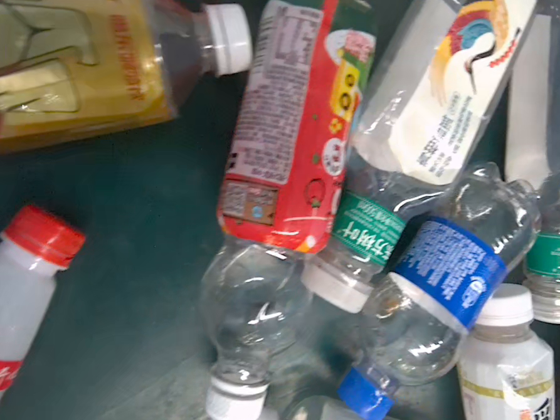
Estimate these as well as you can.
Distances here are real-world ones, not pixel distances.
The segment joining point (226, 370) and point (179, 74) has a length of 5.3 inches.
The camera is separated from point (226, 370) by 8.7 inches.
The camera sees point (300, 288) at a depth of 8.6 inches.
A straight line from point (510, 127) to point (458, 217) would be 2.9 inches long.
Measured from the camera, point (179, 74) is 7.9 inches away.
